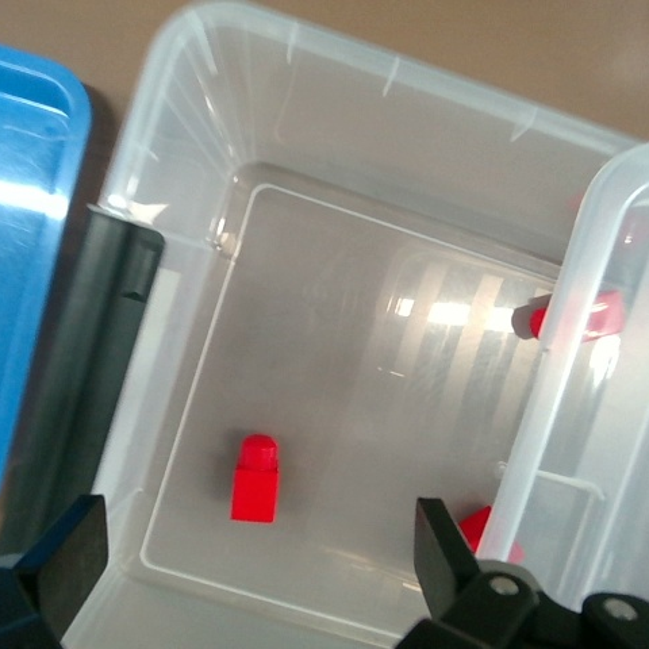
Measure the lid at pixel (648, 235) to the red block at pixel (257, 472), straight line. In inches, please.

10.4 inches

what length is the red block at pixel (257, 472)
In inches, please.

2.3 inches

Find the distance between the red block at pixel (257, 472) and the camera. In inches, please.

14.3 inches

